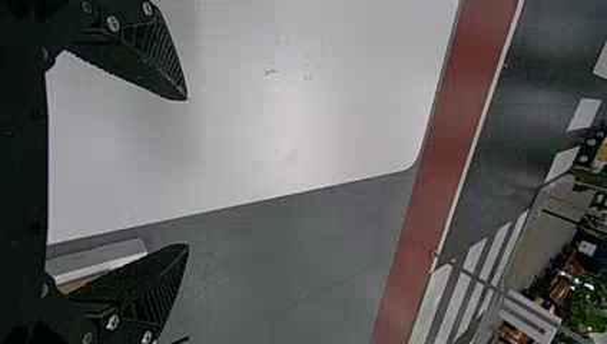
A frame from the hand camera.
lens-to-spot at pixel (554, 291) distance: 8.66 m
the spot at pixel (328, 295) distance from lens: 2.10 m
the spot at pixel (498, 40) / the spot at pixel (554, 291) distance: 9.41 m
nearer the camera, the spot at pixel (438, 136) or the spot at pixel (236, 142): the spot at pixel (236, 142)
